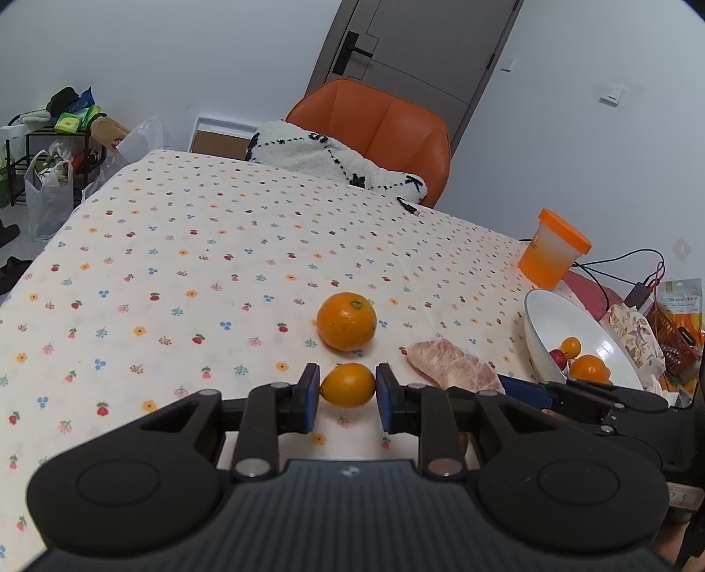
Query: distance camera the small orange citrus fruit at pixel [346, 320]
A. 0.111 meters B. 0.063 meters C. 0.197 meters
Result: C
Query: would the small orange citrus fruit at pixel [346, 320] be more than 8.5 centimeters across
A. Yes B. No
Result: B
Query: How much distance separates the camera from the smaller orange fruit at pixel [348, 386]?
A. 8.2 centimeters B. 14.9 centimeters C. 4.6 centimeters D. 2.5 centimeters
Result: B
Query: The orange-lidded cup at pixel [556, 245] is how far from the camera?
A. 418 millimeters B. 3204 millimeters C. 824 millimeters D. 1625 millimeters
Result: A
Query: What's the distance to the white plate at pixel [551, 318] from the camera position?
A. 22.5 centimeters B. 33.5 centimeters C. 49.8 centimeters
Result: B
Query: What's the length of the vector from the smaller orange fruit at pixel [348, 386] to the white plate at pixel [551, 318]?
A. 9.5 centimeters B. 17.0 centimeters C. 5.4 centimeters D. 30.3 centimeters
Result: D
